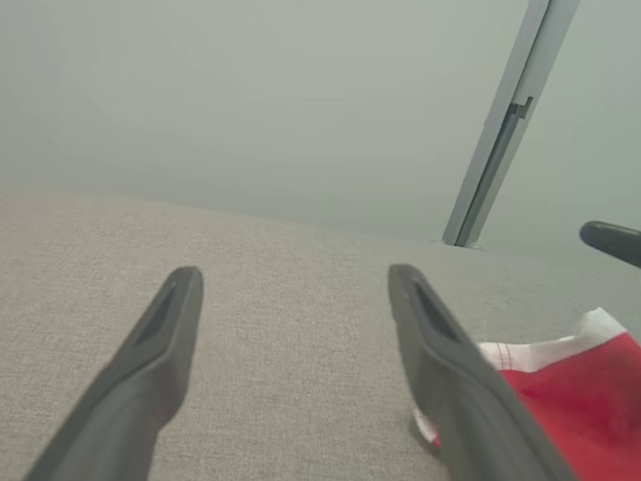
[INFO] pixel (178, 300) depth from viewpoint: 9.0 cm
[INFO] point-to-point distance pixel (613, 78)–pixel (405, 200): 36.4 cm
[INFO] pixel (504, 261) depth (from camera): 48.6 cm
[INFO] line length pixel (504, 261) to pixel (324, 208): 34.7 cm
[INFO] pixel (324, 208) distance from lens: 77.2 cm
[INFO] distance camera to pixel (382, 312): 34.4 cm
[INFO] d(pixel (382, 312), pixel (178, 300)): 26.8 cm
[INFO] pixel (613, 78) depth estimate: 72.3 cm
